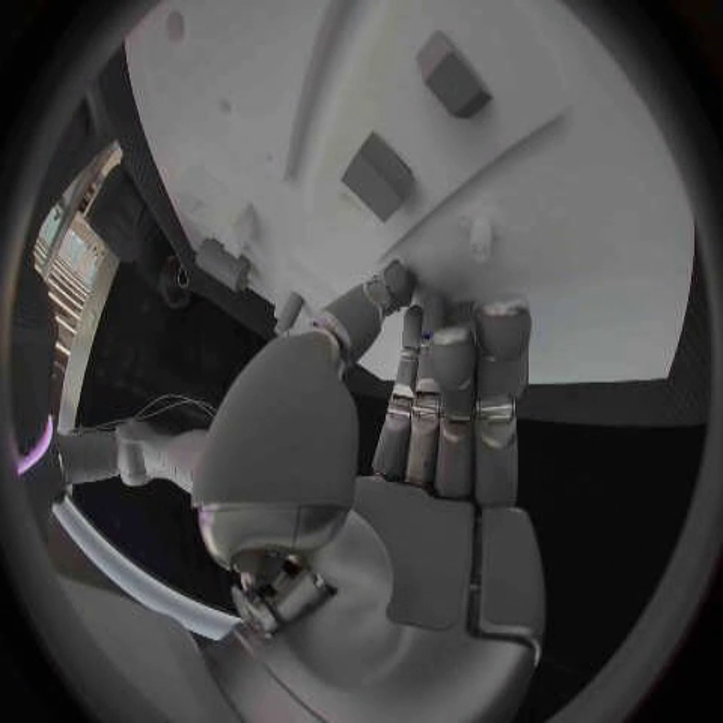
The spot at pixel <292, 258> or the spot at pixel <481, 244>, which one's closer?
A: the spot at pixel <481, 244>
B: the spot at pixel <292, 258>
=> A
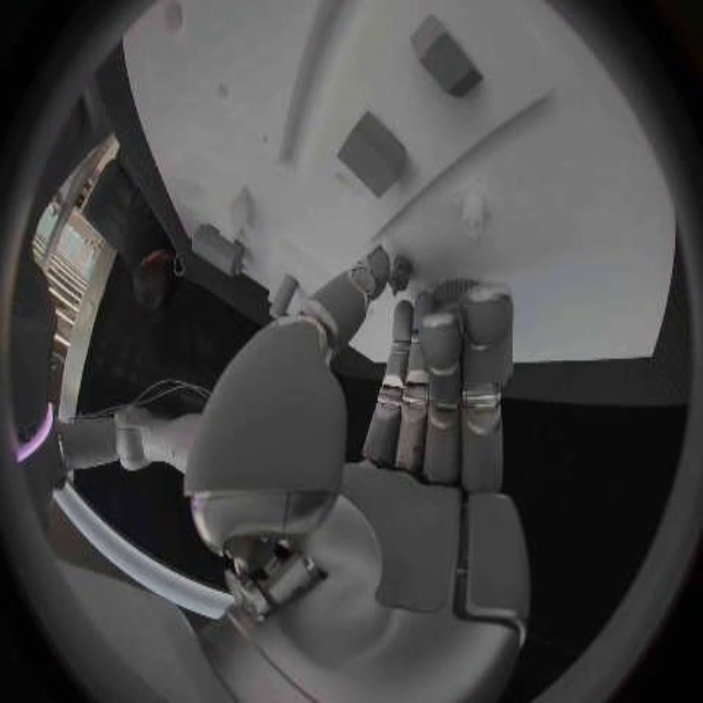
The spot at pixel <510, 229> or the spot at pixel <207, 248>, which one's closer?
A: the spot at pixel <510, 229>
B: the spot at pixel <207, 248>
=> A
